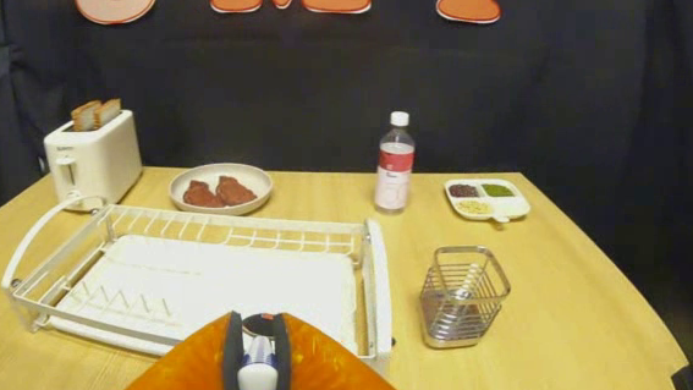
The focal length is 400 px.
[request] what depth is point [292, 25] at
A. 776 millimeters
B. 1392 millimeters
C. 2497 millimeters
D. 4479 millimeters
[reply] A
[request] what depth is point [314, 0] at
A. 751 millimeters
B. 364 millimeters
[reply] A
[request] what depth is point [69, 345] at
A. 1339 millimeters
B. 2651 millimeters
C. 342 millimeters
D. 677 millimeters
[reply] C
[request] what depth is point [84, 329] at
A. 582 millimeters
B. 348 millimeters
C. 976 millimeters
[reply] B
